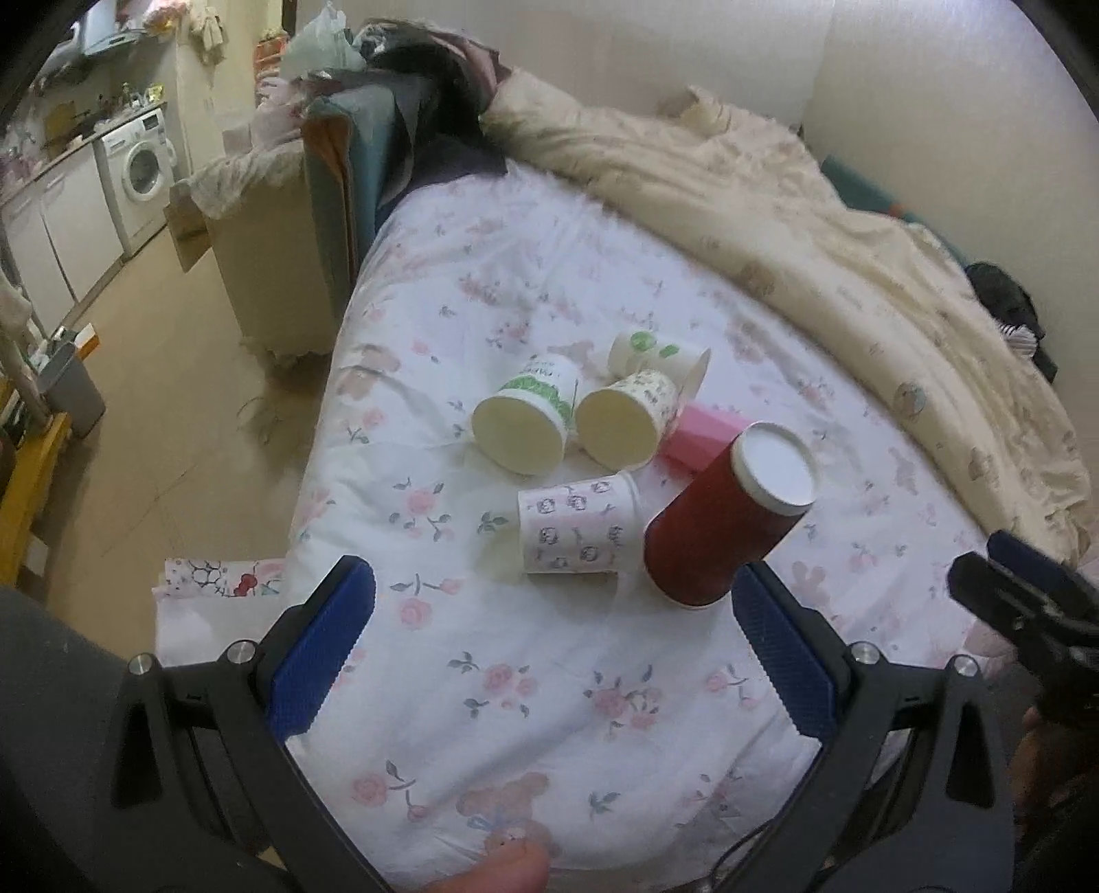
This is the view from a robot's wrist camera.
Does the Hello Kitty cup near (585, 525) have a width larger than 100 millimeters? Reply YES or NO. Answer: NO.
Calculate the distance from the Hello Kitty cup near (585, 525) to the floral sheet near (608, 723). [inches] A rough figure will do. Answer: About 5 inches.
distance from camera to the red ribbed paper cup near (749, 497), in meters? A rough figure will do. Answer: About 0.21 meters.
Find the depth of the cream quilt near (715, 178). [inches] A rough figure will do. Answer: About 29 inches.
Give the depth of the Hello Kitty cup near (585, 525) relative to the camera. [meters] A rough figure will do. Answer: About 0.25 meters.
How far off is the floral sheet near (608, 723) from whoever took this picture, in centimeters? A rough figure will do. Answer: About 22 centimeters.
